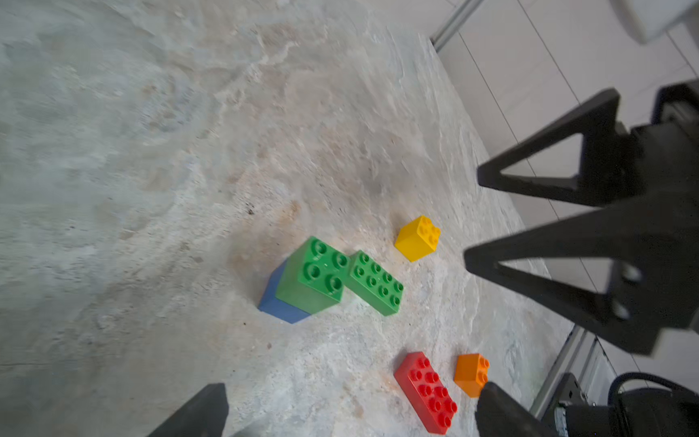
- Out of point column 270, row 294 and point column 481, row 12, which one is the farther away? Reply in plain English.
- Point column 481, row 12 is further.
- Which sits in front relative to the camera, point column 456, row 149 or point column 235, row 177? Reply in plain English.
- That would be point column 235, row 177.
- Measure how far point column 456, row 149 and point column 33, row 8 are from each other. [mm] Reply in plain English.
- Close to 540 mm.
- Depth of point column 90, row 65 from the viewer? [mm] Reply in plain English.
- Approximately 211 mm.
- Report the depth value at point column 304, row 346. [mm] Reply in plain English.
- About 210 mm from the camera.
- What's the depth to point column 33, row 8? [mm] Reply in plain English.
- It's 206 mm away.
